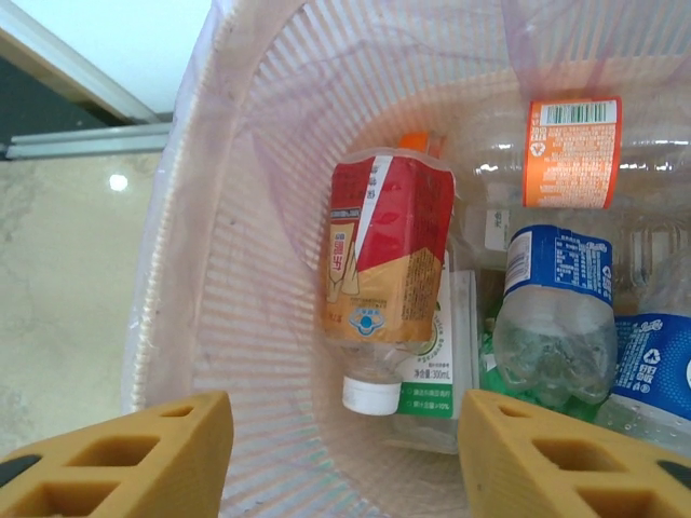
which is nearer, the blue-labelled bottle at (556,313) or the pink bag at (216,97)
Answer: The pink bag is closer to the camera.
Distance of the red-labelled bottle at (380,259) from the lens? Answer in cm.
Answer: It's roughly 20.4 centimeters from the lens.
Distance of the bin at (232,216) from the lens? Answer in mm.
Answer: It's about 167 millimeters away.
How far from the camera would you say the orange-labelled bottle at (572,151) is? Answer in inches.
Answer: Somewhere near 8.2 inches.
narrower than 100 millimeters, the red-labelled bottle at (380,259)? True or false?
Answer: true
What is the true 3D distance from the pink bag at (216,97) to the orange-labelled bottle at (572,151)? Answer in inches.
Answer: It's about 6.6 inches.
